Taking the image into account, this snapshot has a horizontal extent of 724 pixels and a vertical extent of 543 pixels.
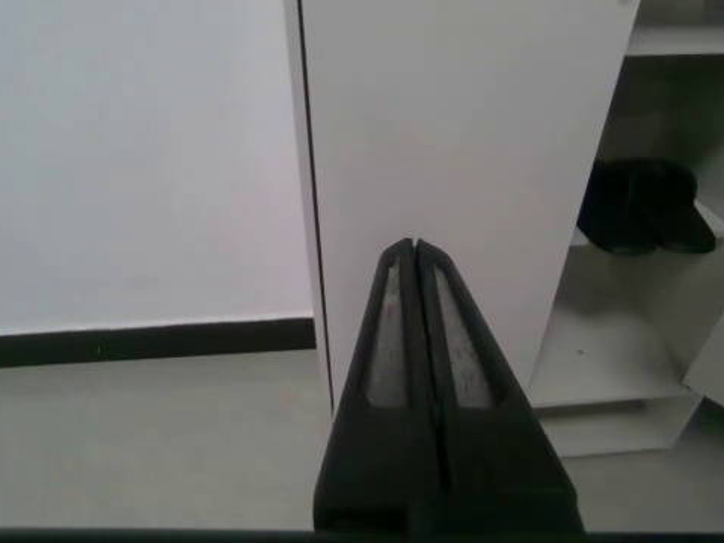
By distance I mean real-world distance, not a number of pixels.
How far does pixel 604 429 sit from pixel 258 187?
0.59m

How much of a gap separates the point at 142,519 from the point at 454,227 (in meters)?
0.53

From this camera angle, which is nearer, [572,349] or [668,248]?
[668,248]

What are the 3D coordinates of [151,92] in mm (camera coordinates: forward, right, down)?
(582, -244, -208)

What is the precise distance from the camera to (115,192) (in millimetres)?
653

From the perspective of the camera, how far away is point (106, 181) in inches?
25.28

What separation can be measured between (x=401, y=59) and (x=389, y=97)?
26 millimetres

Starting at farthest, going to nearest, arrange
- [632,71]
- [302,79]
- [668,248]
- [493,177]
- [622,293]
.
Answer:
[622,293] > [632,71] > [668,248] > [493,177] > [302,79]

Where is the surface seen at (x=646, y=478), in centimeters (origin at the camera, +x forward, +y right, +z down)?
(66.5, 39.2, 28.6)

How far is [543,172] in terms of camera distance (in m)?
0.40

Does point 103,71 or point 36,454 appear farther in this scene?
point 36,454

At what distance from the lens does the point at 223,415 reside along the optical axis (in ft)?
2.44

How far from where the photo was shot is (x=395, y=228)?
16.20 inches

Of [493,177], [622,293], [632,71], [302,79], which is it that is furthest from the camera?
[622,293]

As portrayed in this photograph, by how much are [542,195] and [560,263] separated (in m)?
0.08

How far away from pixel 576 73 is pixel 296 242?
454 mm

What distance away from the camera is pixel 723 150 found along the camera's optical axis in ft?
1.77

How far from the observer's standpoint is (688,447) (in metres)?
0.70

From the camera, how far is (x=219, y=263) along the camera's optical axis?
729 millimetres

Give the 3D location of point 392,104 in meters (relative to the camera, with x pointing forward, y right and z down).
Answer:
(0.349, 0.022, -0.117)

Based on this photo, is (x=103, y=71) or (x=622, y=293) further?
(x=622, y=293)

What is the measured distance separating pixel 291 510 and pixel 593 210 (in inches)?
20.48

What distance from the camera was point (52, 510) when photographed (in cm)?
64.2
